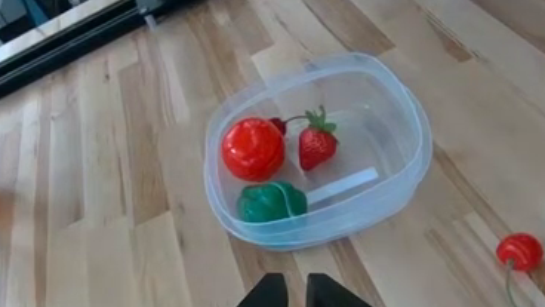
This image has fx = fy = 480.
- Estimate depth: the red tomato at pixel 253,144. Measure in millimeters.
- I'd say 397 millimeters.
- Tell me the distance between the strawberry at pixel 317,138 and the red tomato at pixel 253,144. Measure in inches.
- About 2.1 inches, straight-line.
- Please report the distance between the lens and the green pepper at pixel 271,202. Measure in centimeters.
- It's roughly 35.6 centimeters from the lens.
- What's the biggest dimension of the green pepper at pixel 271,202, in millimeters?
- around 52 millimeters
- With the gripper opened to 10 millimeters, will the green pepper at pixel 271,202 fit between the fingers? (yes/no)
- No
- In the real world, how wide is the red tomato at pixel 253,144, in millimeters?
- Maybe 52 millimeters.
